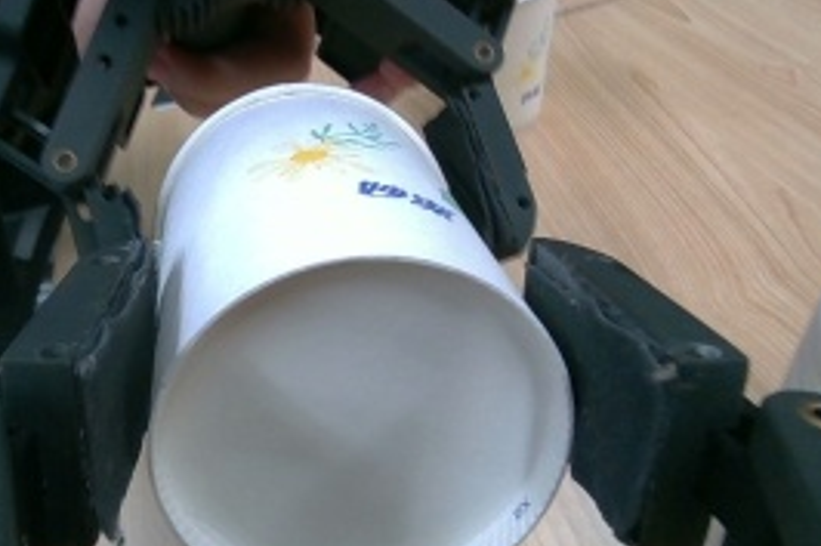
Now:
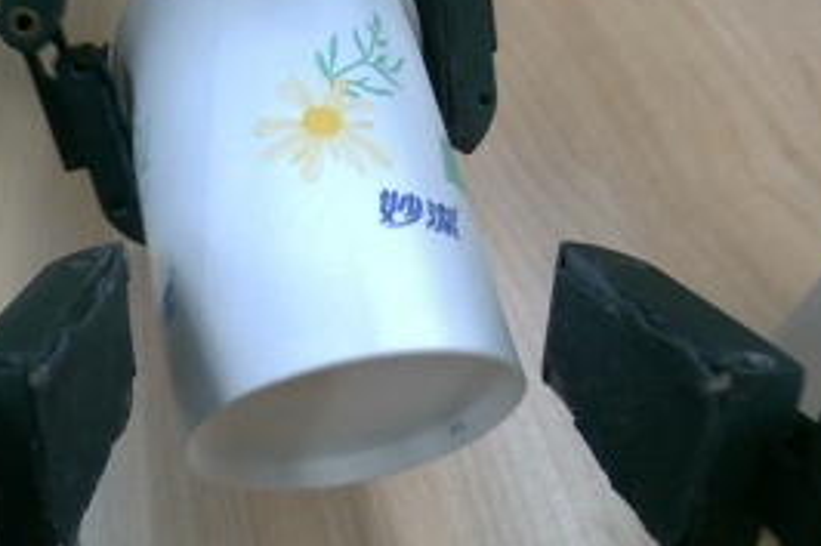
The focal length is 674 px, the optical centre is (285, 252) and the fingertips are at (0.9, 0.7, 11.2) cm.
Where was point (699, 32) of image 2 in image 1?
[689, 173]
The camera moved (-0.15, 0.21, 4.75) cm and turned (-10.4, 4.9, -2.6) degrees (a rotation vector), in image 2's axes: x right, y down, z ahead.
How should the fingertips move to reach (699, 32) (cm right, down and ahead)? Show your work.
Same point in image 1: (689, 173)
Lens distortion: small
Without the rotation = (689, 173) rotated by (10.4, -4.9, 2.6) degrees = (633, 69)
Disparity in x = 633 - 699 = -66 px
Pixels from centre = 633 - 285 = 348 px
Depth = (focal length · move right - pixels from centre · move ahead) / disparity = (674 · (-0.15) - 348 · 4.75) / (-66) = (-101.1 - 1653) / (-66) = -1754.1 / (-66) = 26.6 cm
Right of the camera ≈ 16.5 cm
Down from the camera ≈ -8.8 cm
Offset = (right, down, depth) - fingertips = (16.5, -8.8, 26.6) - (0.9, 0.7, 11.2) = (15.6, -9.5, 15.4) cm
Would closing now pinch that exact spot? no
